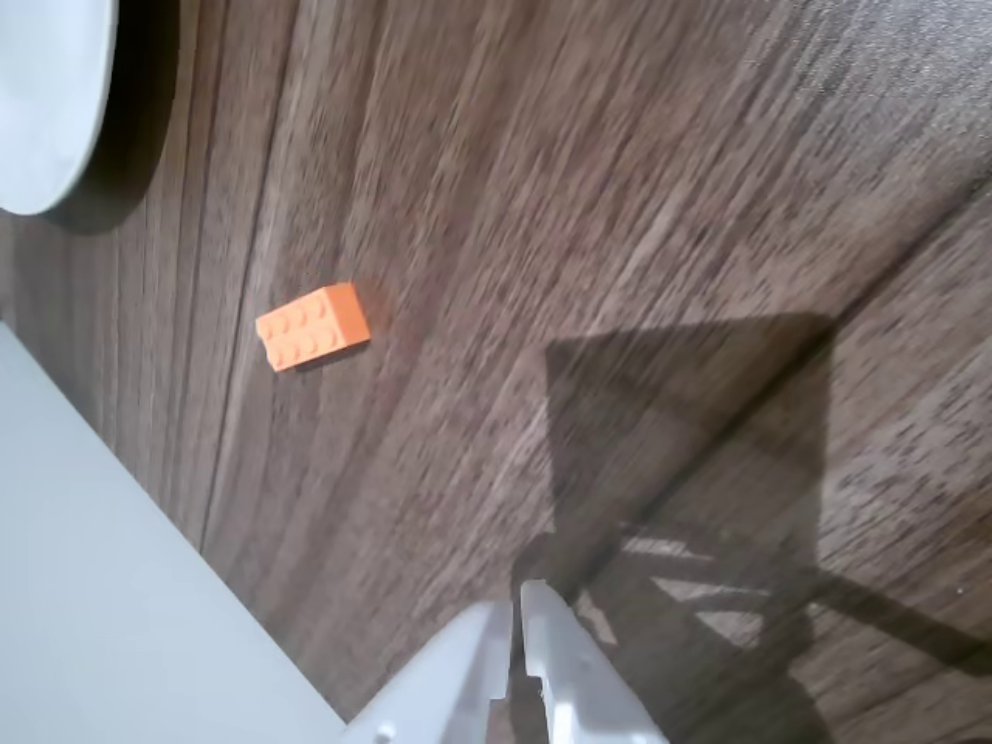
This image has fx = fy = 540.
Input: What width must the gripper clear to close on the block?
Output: 1.8cm
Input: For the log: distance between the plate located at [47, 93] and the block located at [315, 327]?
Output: 17.1cm
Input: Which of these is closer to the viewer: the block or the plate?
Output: the block
